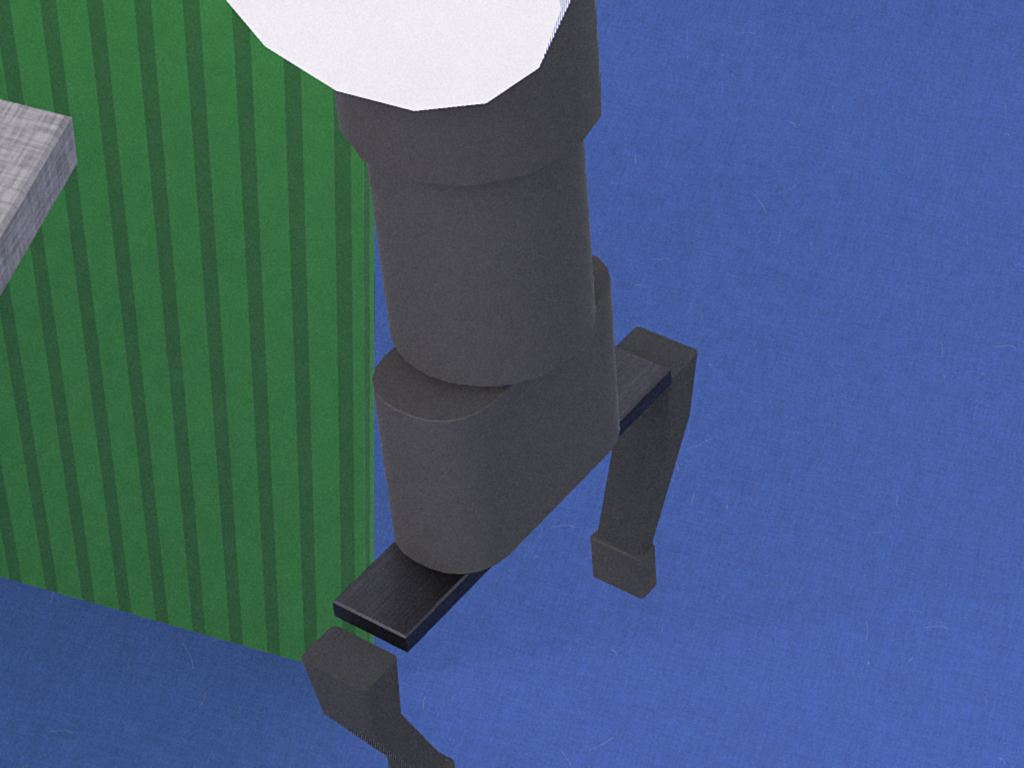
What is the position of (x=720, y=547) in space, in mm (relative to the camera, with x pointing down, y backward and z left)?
(125, -2021, -159)

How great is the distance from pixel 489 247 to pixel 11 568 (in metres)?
1.419

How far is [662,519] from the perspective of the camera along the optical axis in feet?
6.677

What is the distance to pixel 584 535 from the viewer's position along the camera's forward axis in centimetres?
202.3

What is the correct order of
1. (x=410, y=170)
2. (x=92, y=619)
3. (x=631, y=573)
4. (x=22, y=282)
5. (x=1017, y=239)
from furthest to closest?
(x=1017, y=239) → (x=92, y=619) → (x=22, y=282) → (x=631, y=573) → (x=410, y=170)

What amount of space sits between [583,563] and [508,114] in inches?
56.93

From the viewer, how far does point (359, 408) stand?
1.688 metres

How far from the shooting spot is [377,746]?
0.676 metres

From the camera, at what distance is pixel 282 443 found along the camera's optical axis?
1.742 m

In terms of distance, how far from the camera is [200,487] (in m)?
1.809

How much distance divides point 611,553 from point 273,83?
78.2 cm

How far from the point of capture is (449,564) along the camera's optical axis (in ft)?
2.161

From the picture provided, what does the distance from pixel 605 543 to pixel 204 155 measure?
843 millimetres

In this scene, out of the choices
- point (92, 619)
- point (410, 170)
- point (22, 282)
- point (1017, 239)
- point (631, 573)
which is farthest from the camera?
point (1017, 239)

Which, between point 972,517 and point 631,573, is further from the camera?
point 972,517

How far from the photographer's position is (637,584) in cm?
75.4

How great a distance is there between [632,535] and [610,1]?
1.703 metres

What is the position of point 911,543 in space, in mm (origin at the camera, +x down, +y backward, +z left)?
(122, -2030, -307)

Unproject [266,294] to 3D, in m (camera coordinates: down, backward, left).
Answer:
(-0.055, -1.630, 0.151)

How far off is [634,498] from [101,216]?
36.67 inches

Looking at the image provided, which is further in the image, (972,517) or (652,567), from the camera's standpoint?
(972,517)

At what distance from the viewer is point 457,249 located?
603 mm
